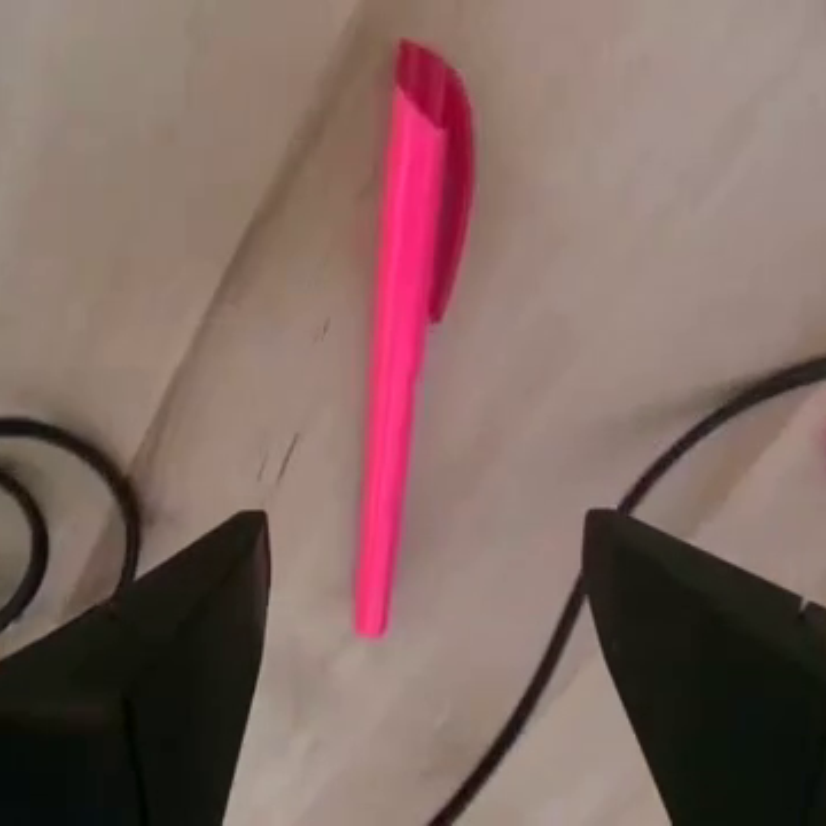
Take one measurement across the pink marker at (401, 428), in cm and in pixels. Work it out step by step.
Real size ≈ 13.6 cm
Opposite edges: (381, 633), (440, 58)
Apparent size = √((440 − 381)² + (633 − 58)²) = 578 px
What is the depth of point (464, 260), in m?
0.159
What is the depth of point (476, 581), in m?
0.198
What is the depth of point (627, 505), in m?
0.190
